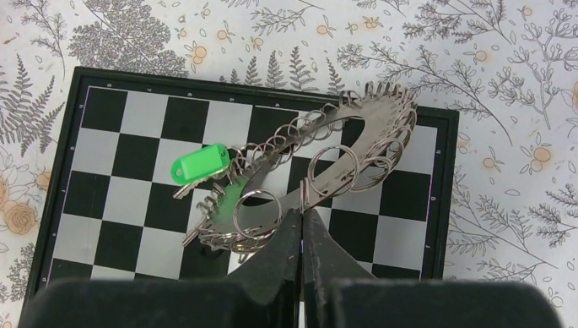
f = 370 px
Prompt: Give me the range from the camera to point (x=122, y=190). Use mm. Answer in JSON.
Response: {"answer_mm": 296}

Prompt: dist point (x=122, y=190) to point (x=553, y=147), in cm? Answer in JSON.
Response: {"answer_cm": 34.6}

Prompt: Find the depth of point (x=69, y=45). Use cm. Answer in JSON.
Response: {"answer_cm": 34.3}

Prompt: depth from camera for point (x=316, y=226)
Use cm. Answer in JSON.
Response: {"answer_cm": 11.8}

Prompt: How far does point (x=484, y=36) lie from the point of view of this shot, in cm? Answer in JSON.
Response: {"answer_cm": 29.9}

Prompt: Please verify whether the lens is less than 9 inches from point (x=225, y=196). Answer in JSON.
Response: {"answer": false}

